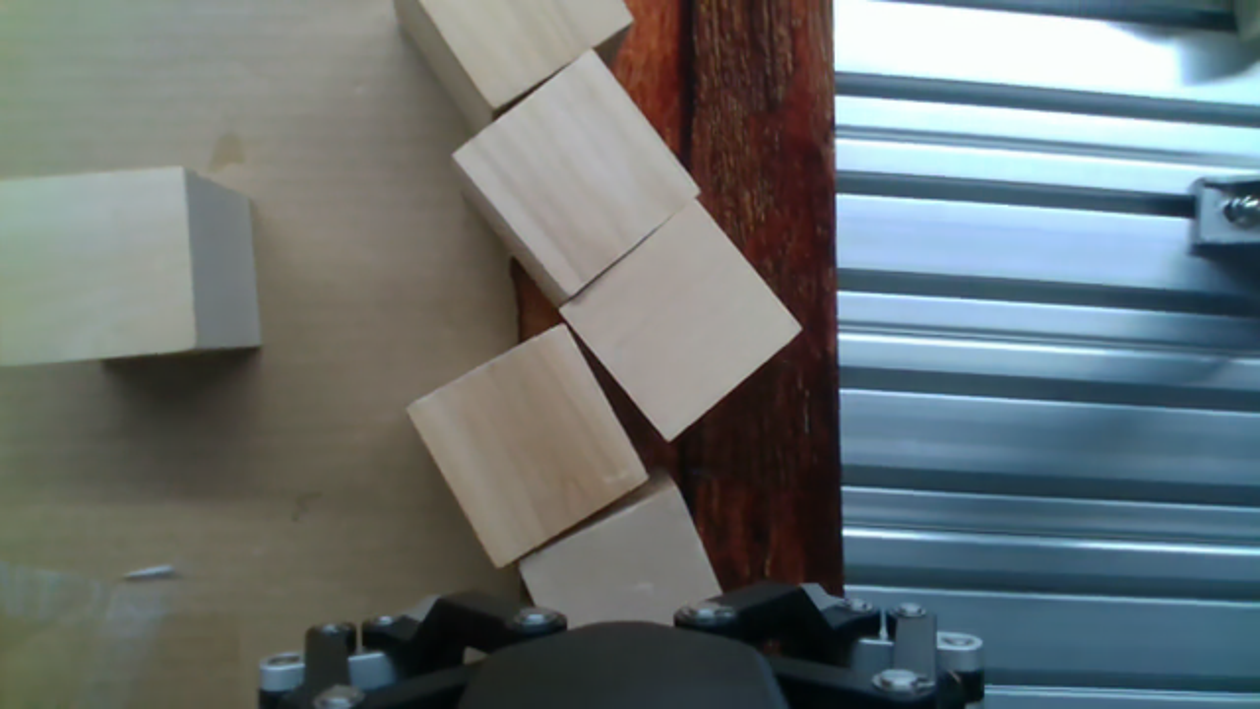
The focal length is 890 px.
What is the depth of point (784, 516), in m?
0.361
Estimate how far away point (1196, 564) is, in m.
0.373
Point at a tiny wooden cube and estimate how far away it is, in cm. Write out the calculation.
Position in the image: (128, 284)
Edge pixels: (116, 172), (131, 354)
Size in pixels = sqrt((131 - 116)^2 + (354 - 172)^2) = 183 px
Actual size: about 5.7 cm
Depth = focal length * actual size / size in pixels = 890 * 5.7 / 183 = 27.7 cm
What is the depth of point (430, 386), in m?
0.347
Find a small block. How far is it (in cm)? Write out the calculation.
Position in the image: (680, 318)
Edge pixels: (615, 375), (748, 264)
Size in pixels = sqrt((748 - 615)^2 + (375 - 264)^2) = 173 px
Actual size: about 5.9 cm
Depth = focal length * actual size / size in pixels = 890 * 5.9 / 173 = 30.4 cm
